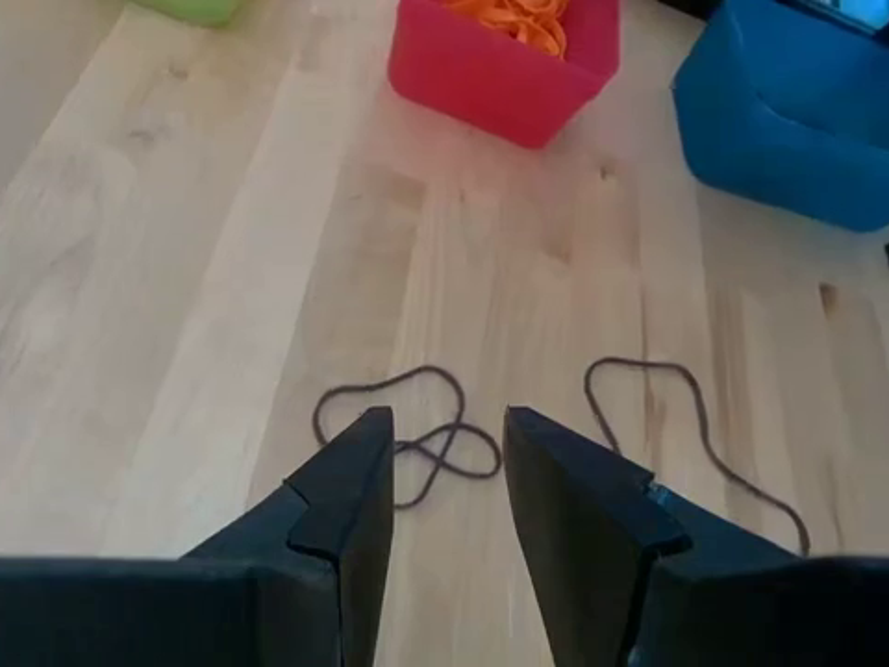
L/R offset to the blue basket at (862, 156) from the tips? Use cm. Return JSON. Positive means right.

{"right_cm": 28.4}

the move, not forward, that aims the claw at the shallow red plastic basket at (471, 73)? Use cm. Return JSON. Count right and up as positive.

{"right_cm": 3.1, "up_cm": 8.2}

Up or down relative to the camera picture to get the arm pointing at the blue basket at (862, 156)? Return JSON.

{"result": "up"}

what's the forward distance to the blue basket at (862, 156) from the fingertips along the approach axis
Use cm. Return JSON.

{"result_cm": 29.7}

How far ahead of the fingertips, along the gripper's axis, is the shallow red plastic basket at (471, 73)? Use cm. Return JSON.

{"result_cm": 27.3}

